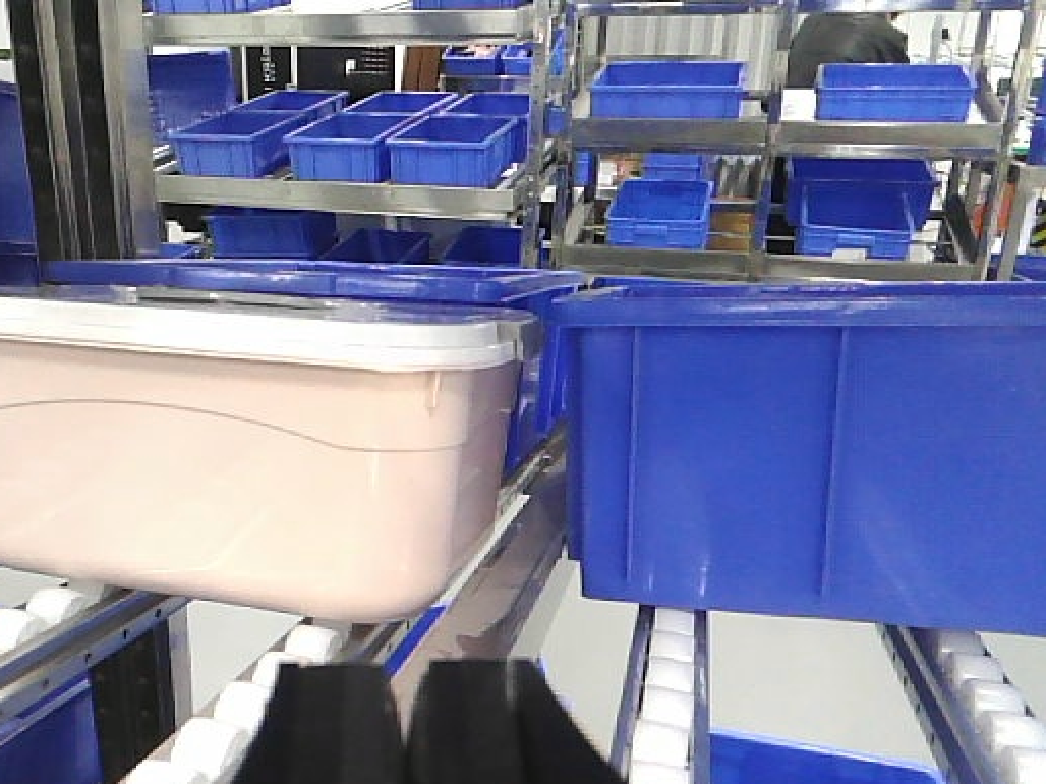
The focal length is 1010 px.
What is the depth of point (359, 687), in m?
0.11
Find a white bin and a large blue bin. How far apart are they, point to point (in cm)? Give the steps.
White bin: at (224, 459), depth ≈ 48.6 cm
Large blue bin: at (794, 446), depth ≈ 51.1 cm
Difference across the image ≈ 28.1 cm
Depth difference = 51.1 - 48.6 = 2.5 cm
Distance = √(difference across the image² + depth difference²) = √(28.1² + 2.5²) = 28.2 cm
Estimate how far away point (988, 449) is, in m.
0.49
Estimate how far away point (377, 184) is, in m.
2.27
